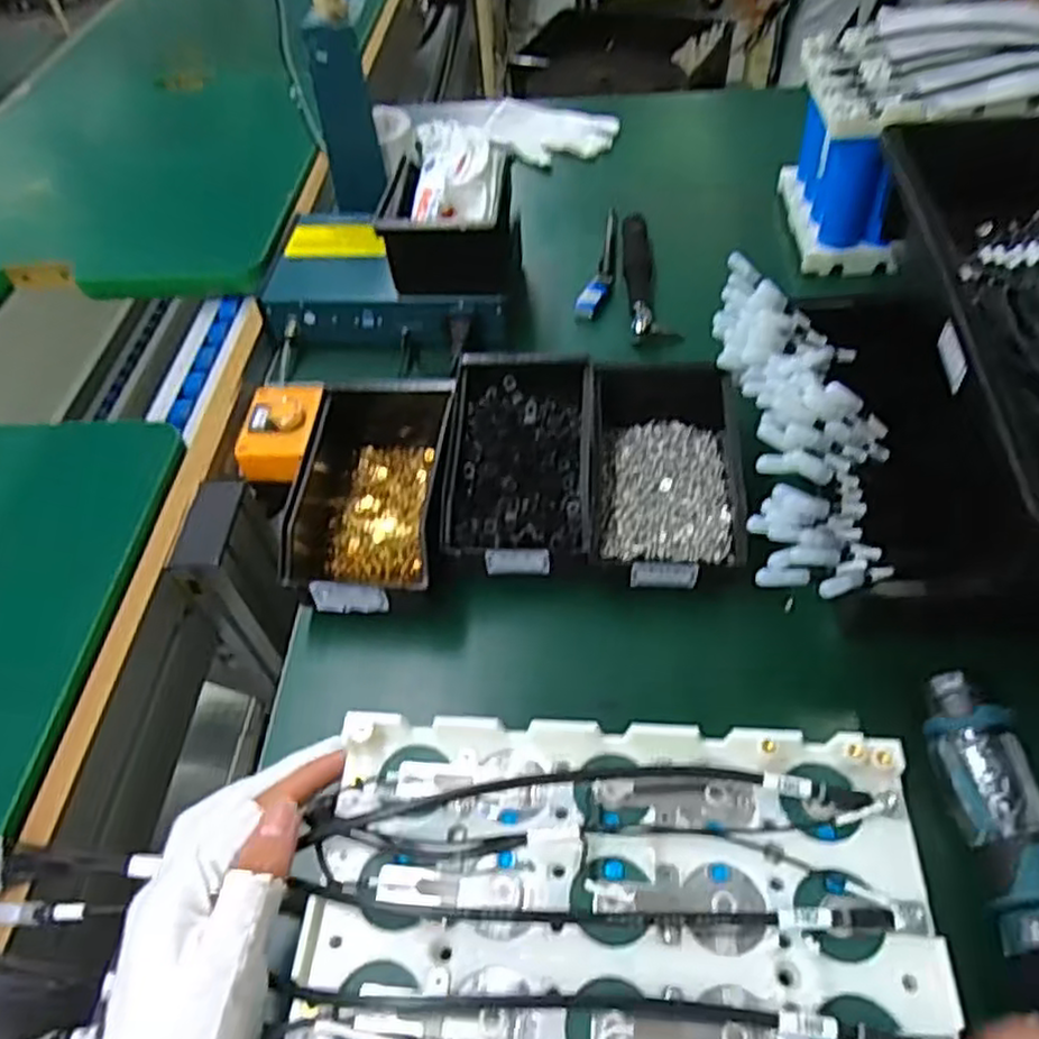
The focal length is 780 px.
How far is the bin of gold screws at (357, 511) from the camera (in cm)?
59.3
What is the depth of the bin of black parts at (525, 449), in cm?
58.1
